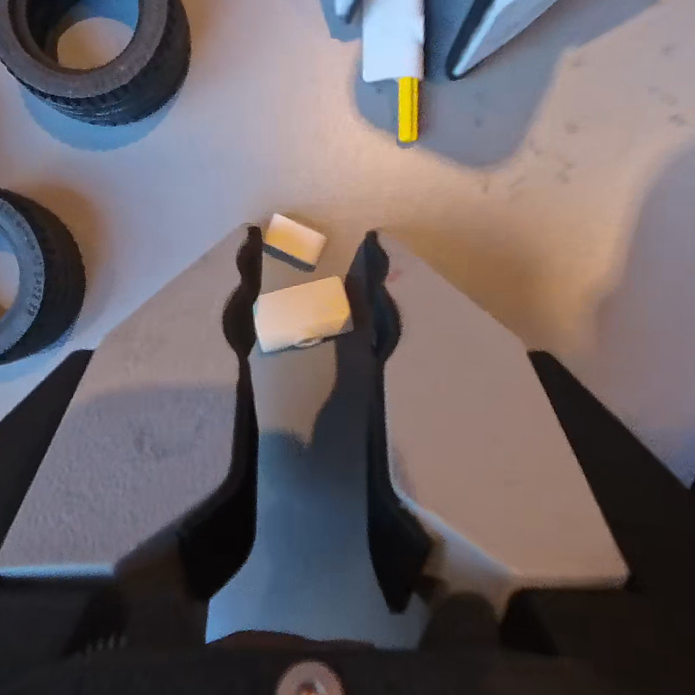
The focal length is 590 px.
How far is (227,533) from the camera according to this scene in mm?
74

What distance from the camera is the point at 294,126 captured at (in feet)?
0.489

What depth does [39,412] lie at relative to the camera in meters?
0.082

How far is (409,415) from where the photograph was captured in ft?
0.277

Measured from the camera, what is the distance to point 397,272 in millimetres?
112

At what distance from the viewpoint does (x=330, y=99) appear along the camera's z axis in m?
0.149

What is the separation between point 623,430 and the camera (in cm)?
8.5

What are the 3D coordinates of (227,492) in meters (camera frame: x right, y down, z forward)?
(-0.015, 0.017, 0.073)

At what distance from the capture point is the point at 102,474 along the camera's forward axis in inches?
2.93
